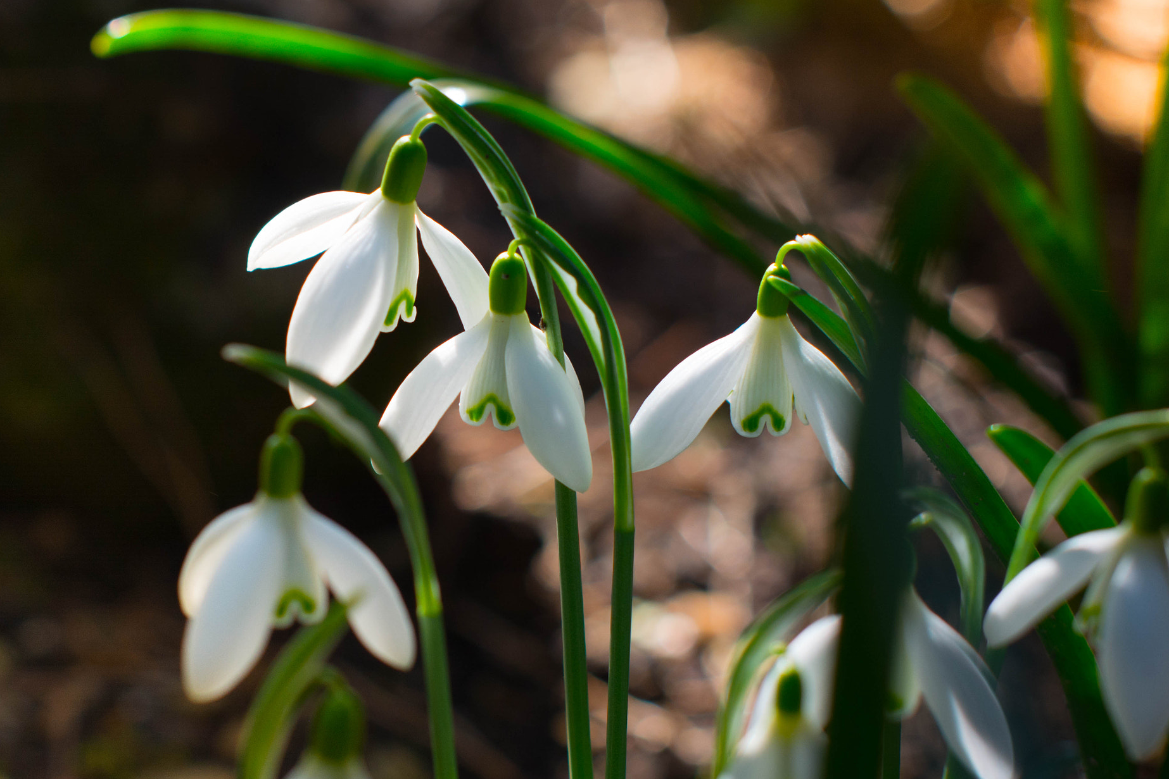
The distance from the camera to the outer white petal at column 1140, row 650 is 10 centimetres.
The spot at pixel column 1073, row 560 lies at a distance from the spot at pixel column 1166, row 617 of about 1 centimetre.
The spot at pixel column 793, row 362 lies at a distance from the spot at pixel column 1164, row 672 of about 5 centimetres.
The nodding flower bell at column 1126, row 609 lies at roughly 10 centimetres from the camera.
Looking through the camera, the spot at pixel column 793, row 362 is about 12 centimetres away.
Measured from the camera, the spot at pixel column 1073, row 560 is 10 centimetres away.
In camera coordinates, the spot at pixel column 1164, row 672 has a depth of 10 centimetres.
